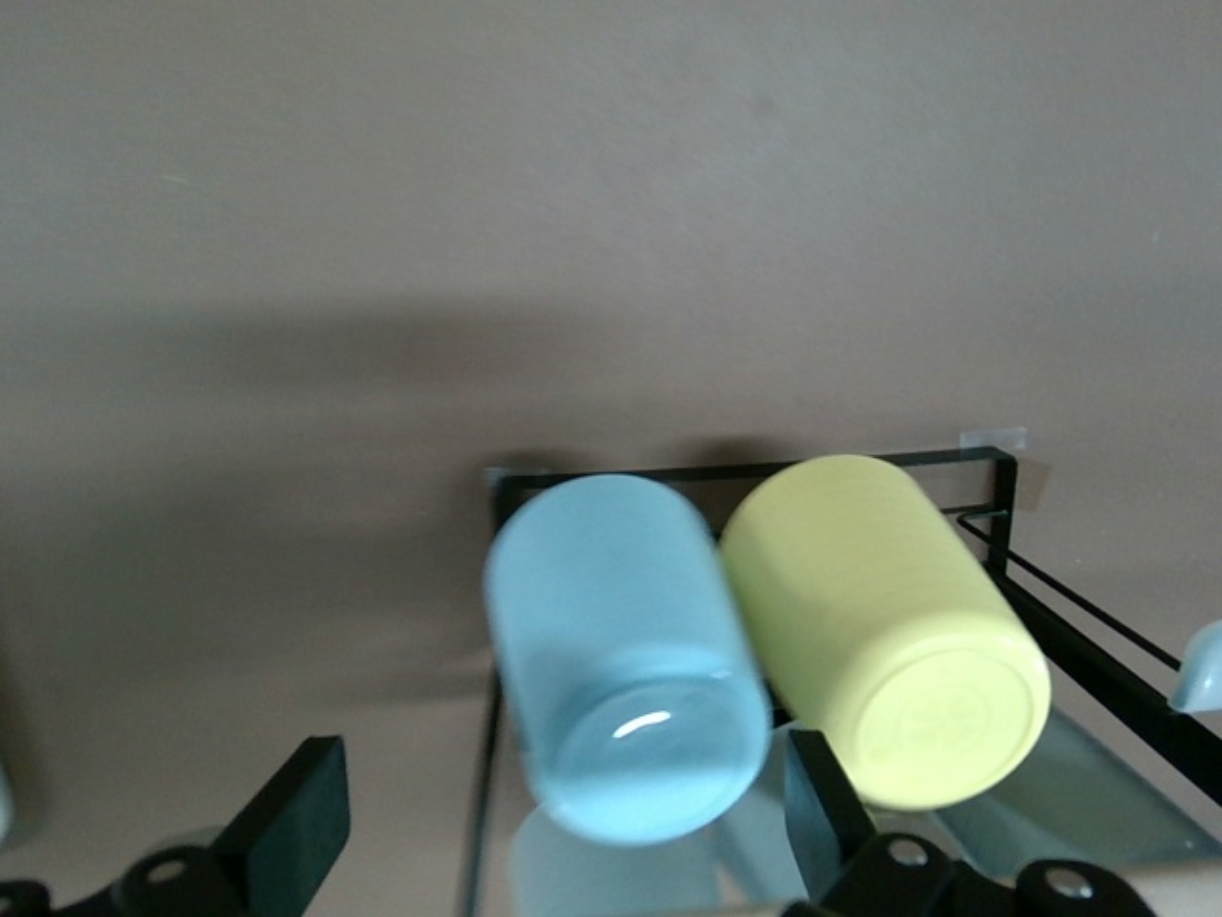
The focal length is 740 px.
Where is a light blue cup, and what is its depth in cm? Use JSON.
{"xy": [621, 660], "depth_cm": 17.5}
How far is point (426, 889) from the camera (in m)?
0.376
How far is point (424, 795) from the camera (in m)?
0.359
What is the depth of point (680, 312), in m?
0.303
